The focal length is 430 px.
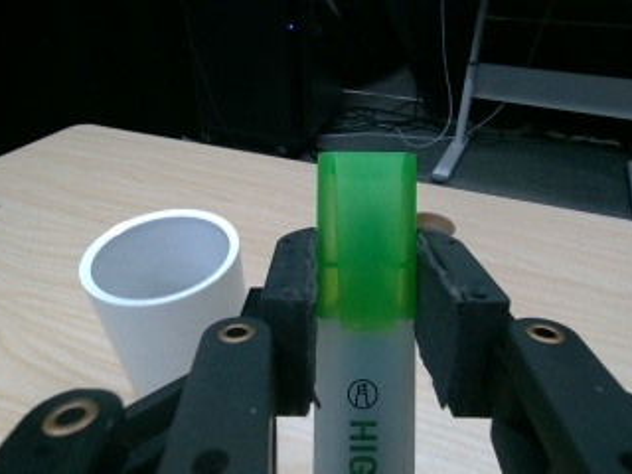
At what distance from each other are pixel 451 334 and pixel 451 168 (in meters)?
1.853

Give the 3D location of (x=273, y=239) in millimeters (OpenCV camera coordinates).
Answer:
(-40, 3, 411)

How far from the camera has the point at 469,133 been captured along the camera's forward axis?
6.871 feet

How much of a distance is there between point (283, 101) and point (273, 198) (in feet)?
4.687

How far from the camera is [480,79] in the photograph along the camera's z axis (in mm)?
1833

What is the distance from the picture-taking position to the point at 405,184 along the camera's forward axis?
3.53 inches

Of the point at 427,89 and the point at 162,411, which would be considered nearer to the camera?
the point at 162,411

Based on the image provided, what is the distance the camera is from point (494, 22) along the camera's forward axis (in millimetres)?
1749

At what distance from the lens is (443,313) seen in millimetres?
76

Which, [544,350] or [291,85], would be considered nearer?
[544,350]

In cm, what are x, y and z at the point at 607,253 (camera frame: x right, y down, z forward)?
(26.9, 1.6, 38.5)

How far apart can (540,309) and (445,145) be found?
1854 mm

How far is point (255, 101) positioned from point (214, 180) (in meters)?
1.432

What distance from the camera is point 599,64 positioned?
168.5 cm

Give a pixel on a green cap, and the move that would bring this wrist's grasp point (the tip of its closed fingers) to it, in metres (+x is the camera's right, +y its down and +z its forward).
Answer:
(366, 232), offset (-0.002, -0.007, -0.022)

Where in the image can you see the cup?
[160,291]

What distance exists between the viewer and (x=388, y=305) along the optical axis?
0.296 feet

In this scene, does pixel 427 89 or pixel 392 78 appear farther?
pixel 392 78

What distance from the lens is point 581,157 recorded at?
1963 millimetres
